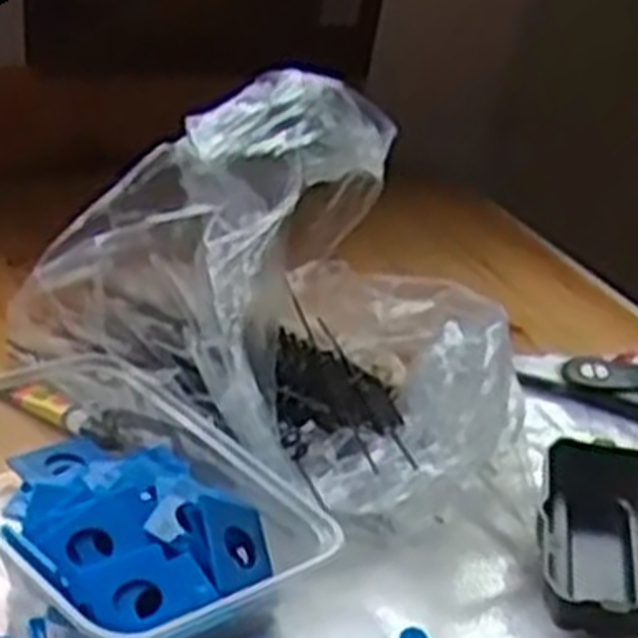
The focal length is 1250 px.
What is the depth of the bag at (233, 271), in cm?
56.3
